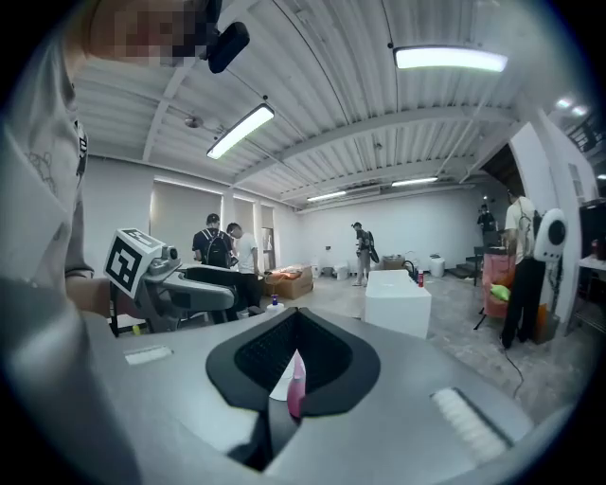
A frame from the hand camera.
The distance from the camera to point (341, 276) exceeds that to point (189, 164) by 2.20 metres.
Of the two, point (400, 286) and point (253, 232), the one nearest the camera is point (400, 286).
Measured from the camera, point (328, 184) is 3.63 metres away.
